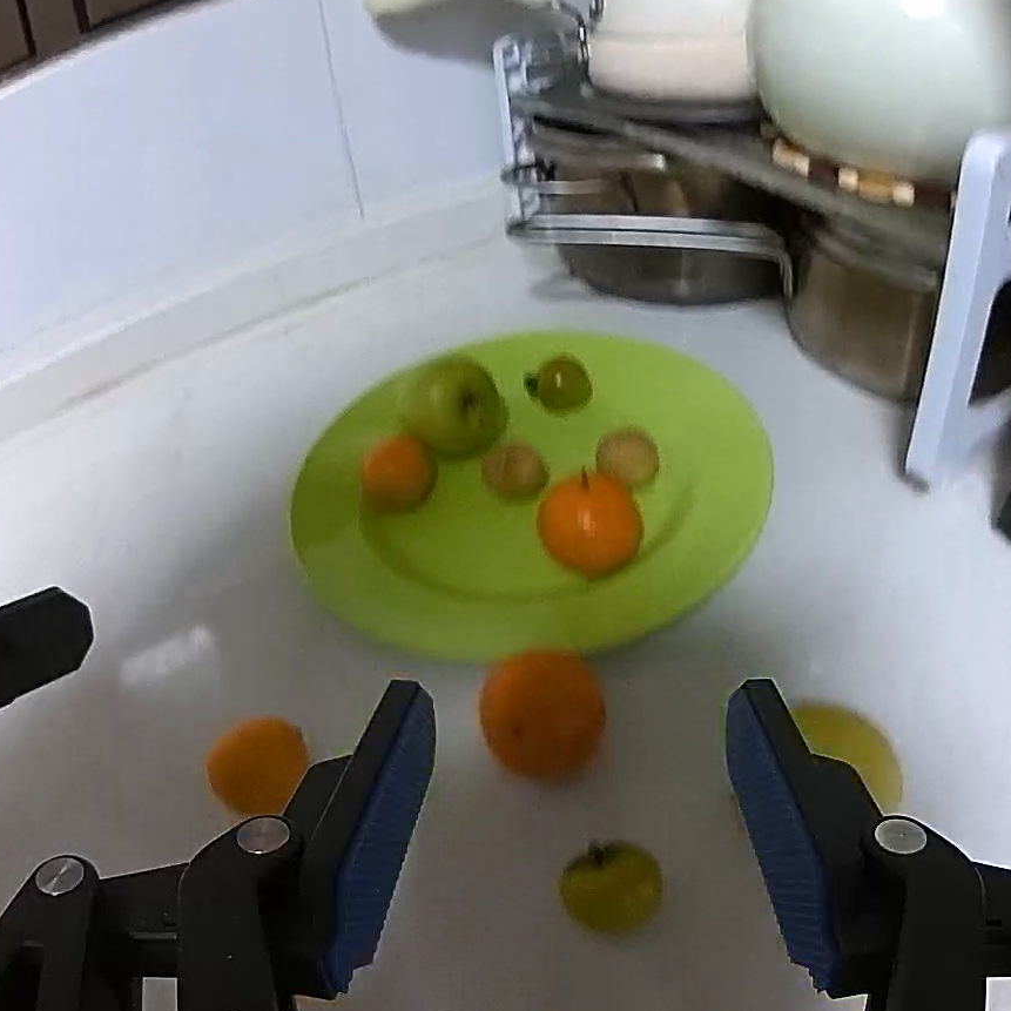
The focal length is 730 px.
> To set a sponge in the opposite half of the image from the bright orange at (253, 767), should the robot put it in the right or left half?
Right
> To widen the gap between the bright orange at (253, 767) and the round orange at (540, 702) by moving only the bright orange at (253, 767), should it be shoved right or left in the image?
Left
